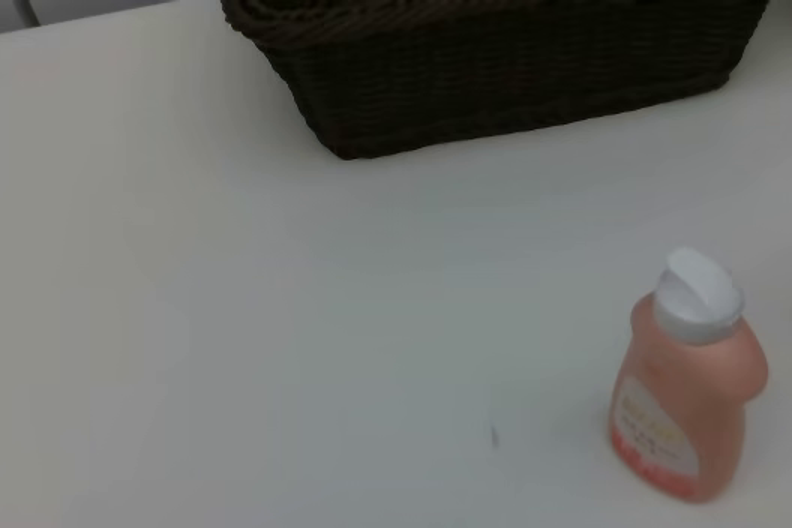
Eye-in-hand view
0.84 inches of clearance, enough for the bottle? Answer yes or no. no
